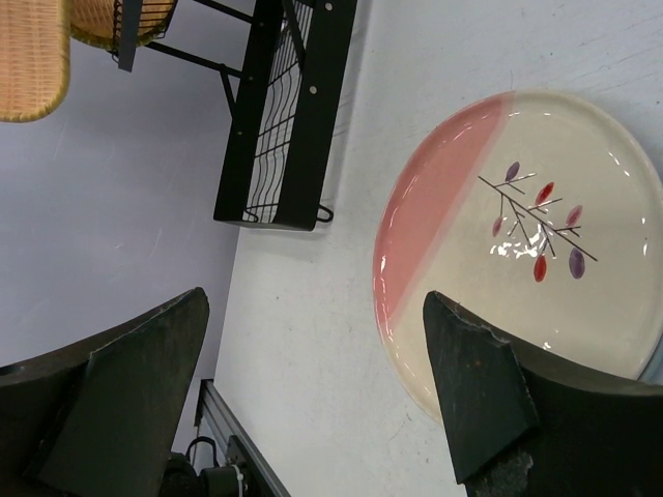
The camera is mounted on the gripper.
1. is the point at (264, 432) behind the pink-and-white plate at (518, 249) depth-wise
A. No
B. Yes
B
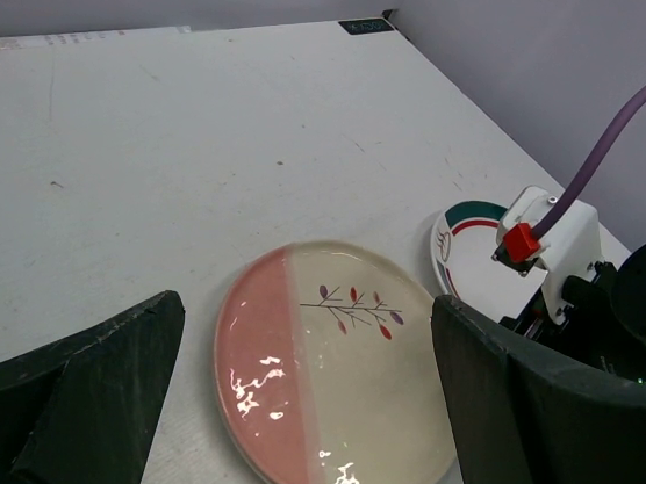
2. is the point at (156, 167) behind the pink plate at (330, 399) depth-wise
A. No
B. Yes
B
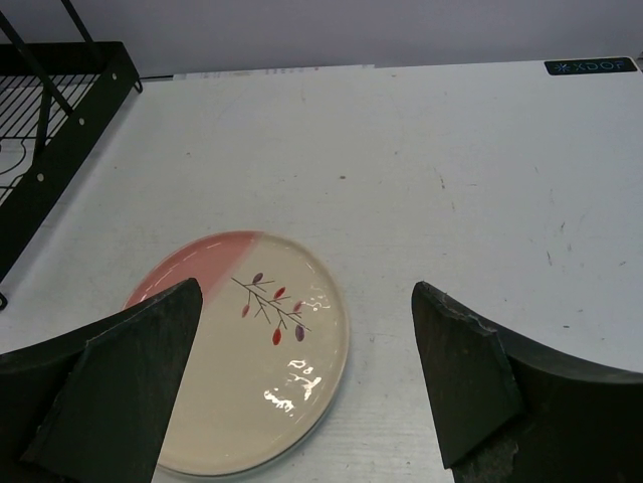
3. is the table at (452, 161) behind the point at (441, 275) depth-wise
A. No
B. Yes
B
